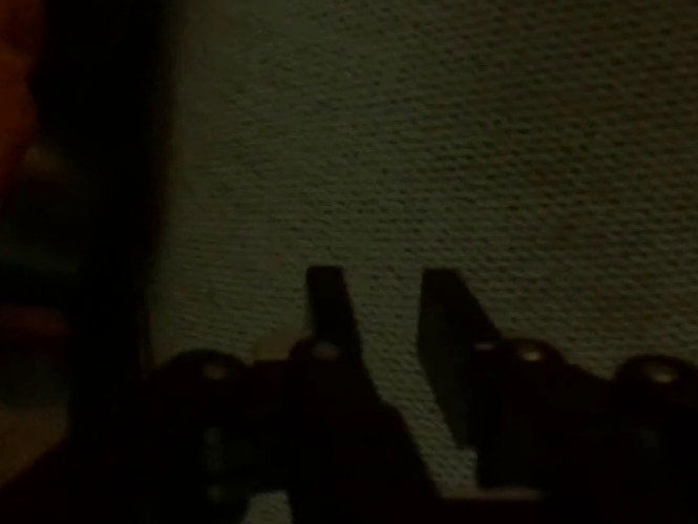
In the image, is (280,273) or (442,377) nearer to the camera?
(442,377)

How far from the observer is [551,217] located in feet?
0.666

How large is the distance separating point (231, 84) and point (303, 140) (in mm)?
44

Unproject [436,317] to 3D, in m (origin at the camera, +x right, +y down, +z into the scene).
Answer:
(0.017, 0.011, 0.160)

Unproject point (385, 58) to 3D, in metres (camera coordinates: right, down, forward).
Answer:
(0.010, -0.056, 0.215)

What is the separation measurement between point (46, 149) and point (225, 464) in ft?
0.727

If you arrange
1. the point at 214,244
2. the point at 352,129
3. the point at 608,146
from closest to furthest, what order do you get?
the point at 608,146, the point at 352,129, the point at 214,244

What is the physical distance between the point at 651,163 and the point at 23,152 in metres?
0.220

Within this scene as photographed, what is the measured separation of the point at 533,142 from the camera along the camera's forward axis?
0.657 ft

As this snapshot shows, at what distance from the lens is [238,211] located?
0.259 m

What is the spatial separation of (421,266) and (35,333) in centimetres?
20.5

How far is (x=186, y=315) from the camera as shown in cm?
28.7

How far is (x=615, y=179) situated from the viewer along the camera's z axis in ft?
0.647

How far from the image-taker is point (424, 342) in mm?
171

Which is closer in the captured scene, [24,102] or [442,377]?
[442,377]

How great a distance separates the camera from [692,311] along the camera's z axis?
20.4 cm

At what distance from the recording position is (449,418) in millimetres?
152

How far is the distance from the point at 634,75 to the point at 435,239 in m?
0.062

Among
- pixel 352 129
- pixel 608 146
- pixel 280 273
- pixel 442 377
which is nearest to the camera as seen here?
pixel 442 377

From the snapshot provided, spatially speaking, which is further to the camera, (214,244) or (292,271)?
(214,244)

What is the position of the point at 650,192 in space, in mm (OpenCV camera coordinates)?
(71, -17, 197)

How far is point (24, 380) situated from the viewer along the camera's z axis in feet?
1.087

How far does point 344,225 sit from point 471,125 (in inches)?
1.87
